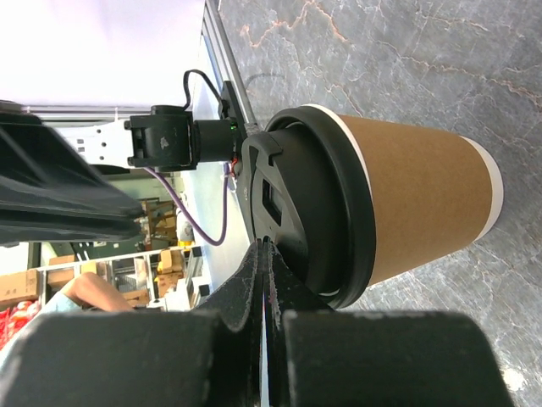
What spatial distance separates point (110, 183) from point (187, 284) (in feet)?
3.129

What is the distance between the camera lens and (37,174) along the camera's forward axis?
14.1 centimetres

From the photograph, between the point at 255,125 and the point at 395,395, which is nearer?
the point at 395,395

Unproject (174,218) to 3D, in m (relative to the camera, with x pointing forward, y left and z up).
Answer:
(5.243, 1.510, -0.223)

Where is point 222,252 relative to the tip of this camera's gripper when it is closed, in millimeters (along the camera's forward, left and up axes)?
(536, 95, -78)

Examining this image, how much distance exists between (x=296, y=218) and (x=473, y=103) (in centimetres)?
12.3

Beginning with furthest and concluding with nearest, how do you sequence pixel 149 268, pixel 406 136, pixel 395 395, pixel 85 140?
pixel 149 268, pixel 85 140, pixel 406 136, pixel 395 395

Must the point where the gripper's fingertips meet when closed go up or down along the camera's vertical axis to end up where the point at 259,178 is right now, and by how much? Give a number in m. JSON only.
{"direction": "up", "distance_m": 0.032}

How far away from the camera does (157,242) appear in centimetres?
493.4

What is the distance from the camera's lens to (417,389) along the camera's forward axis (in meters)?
0.030

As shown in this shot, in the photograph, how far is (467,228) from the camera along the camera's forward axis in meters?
0.144

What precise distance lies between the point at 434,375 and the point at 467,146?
152 mm

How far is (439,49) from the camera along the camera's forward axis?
0.180 m

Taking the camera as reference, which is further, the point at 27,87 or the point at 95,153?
the point at 27,87

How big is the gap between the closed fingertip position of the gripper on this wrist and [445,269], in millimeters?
114

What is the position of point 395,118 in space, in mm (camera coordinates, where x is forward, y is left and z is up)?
(216, -82, 56)

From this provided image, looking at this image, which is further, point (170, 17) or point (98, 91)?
point (98, 91)

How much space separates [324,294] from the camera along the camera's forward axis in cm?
12.3

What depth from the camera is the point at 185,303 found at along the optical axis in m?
1.057

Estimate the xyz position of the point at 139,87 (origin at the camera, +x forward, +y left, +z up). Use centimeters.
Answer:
(75.3, 29.7, 26.6)

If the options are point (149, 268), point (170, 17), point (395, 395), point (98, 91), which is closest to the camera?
point (395, 395)

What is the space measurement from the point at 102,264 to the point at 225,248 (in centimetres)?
335.4

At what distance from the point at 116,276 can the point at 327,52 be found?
3813 mm

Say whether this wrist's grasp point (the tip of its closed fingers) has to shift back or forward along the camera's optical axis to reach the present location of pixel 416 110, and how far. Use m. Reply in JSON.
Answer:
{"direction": "forward", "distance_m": 0.050}

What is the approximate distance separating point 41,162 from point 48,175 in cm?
1.6

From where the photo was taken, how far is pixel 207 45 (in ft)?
2.095

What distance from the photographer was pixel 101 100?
0.753 m
